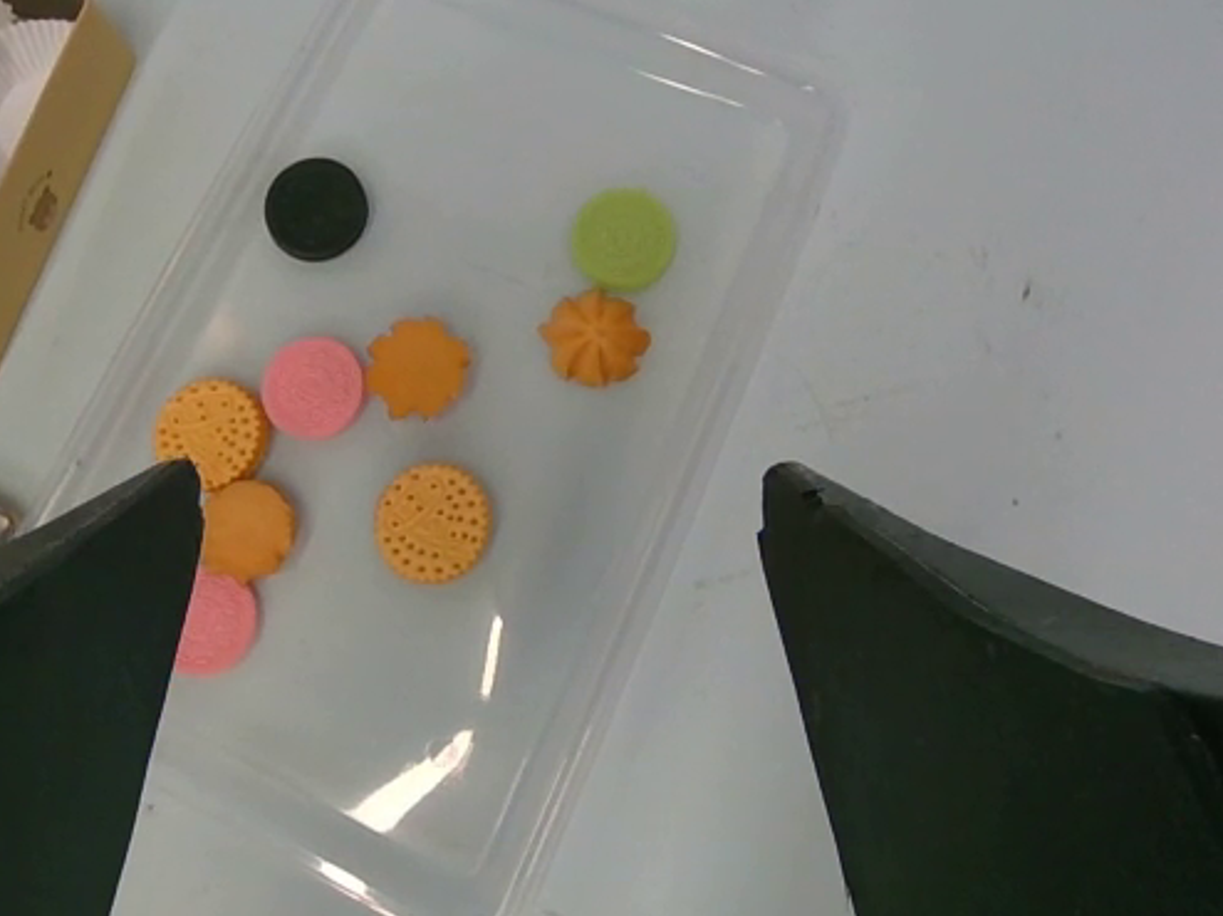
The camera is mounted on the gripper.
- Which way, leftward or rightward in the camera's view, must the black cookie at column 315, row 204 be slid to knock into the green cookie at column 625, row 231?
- rightward
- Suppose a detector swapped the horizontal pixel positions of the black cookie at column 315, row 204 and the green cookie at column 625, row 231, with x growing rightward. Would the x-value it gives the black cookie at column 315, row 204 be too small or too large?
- too large
